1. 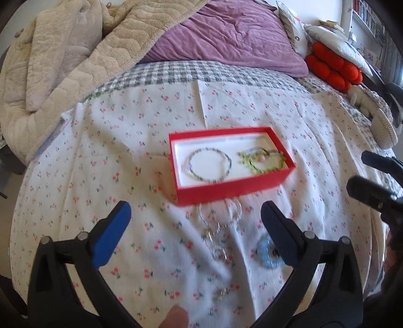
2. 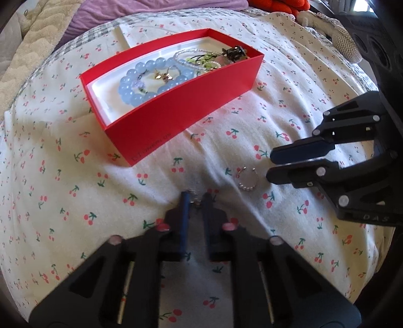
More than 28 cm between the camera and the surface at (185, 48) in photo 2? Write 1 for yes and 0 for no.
0

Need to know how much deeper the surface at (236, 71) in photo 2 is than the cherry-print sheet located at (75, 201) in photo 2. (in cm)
2.6

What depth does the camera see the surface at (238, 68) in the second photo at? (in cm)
12.6

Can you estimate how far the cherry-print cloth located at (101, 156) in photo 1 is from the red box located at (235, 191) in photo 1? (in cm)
24.3

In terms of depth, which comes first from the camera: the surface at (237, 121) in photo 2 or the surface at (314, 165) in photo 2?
surface at (314, 165) in photo 2

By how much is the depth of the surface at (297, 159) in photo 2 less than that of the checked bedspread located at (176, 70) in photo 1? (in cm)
27.4

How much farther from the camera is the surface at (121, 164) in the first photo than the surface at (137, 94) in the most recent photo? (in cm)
12.7

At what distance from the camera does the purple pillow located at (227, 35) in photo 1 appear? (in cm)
46.1

